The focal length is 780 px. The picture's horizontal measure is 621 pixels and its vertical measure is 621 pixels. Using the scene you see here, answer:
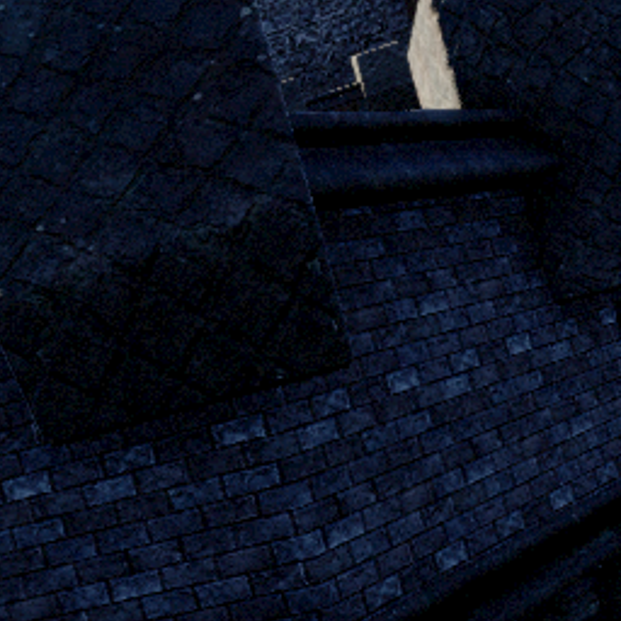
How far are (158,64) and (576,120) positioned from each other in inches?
128

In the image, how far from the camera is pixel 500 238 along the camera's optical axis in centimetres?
509

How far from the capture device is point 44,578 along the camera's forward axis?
3.59 m

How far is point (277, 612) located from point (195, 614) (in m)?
0.40

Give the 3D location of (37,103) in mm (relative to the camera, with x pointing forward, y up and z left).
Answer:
(3025, 806, 1079)

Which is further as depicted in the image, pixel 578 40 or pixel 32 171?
pixel 578 40

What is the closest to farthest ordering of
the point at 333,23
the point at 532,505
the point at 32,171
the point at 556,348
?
the point at 32,171 → the point at 532,505 → the point at 556,348 → the point at 333,23

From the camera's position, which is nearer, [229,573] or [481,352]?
[229,573]

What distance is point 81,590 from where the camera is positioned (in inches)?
141

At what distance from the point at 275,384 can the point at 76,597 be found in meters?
1.54

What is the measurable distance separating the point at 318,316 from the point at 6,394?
1682mm

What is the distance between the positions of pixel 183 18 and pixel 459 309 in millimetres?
2391

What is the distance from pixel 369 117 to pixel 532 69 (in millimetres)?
1557

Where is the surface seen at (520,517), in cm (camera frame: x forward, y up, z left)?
(460, -122, -119)

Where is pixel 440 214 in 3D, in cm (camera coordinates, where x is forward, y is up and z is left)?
(476, 53, -72)

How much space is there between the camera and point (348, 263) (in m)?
4.17

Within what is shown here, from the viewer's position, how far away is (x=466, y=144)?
16.3 ft

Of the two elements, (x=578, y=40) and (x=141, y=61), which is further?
(x=578, y=40)

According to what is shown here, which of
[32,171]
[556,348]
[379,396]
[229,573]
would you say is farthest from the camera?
[556,348]

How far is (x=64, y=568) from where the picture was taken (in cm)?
360

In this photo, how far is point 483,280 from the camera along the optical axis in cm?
489

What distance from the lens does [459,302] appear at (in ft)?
15.4

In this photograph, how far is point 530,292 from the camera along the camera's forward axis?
17.0 ft
